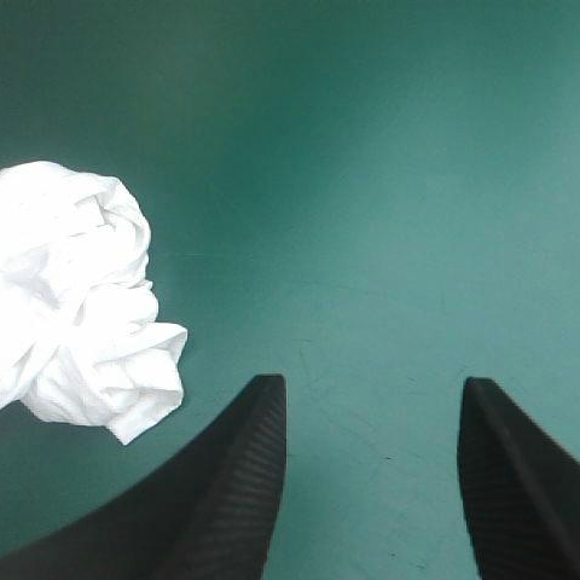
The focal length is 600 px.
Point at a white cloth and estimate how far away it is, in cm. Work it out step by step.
Pixel: (74, 344)
Edges: (83, 173), (83, 424)
Size in the image = 424 − 173 = 251 px
Physical size ≈ 17.6 cm
Depth = focal length × physical size ÷ size in the image = 600 × 17.6 ÷ 251 = 42.1 cm
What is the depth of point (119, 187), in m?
0.438
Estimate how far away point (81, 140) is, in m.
0.451
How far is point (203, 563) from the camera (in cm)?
6.6
